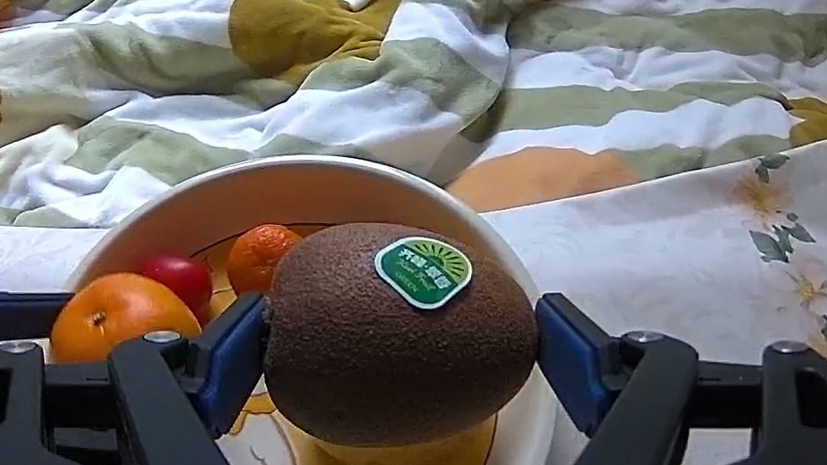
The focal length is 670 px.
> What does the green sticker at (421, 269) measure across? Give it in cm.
Roughly 1.6 cm
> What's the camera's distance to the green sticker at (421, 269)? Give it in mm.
Roughly 123 mm
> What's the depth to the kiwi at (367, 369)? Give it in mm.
Roughly 113 mm
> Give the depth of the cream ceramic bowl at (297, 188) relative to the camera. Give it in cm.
Roughly 28.8 cm
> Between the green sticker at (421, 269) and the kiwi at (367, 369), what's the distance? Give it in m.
Roughly 0.022 m
